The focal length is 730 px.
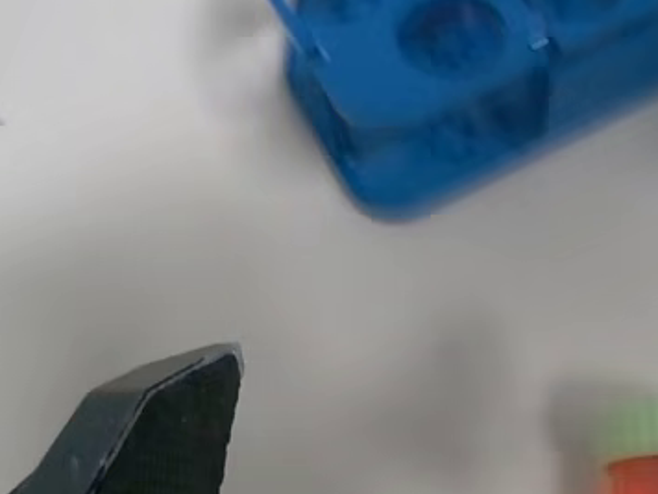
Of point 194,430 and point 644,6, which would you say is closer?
point 194,430

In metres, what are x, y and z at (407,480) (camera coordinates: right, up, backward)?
(0.018, -0.054, -0.164)

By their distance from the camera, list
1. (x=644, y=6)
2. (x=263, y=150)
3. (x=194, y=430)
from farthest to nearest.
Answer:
(x=263, y=150)
(x=644, y=6)
(x=194, y=430)

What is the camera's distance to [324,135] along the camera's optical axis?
0.217 metres

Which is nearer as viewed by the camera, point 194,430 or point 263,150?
point 194,430

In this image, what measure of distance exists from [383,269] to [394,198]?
0.021 meters

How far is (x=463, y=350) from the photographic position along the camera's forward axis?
0.594 ft

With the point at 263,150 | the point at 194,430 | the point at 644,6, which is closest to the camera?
the point at 194,430

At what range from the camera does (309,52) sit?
0.609ft

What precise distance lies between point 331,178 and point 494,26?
0.209 feet

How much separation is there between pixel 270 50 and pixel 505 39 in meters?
0.091

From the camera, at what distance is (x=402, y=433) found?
6.69 inches

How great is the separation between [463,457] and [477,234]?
0.064 meters

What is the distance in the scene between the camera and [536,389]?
0.172 meters

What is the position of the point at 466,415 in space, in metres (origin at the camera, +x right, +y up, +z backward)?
(0.033, -0.040, -0.171)

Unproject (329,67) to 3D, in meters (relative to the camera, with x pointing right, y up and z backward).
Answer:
(0.001, 0.043, -0.182)

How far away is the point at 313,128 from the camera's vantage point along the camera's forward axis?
8.82 inches

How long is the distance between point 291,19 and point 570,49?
0.231 ft

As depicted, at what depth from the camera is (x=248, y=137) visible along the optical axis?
0.229 m

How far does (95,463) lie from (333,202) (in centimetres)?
15.2

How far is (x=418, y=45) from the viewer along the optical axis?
185mm

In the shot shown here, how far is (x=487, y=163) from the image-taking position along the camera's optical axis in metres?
0.207
